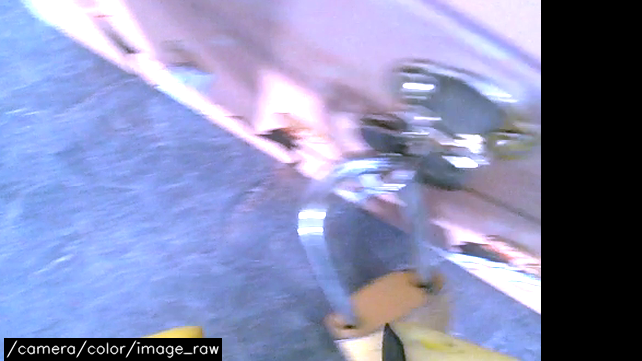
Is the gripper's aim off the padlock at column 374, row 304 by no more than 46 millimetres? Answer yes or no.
yes

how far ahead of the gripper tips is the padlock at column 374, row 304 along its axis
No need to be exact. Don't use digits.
thirteen millimetres

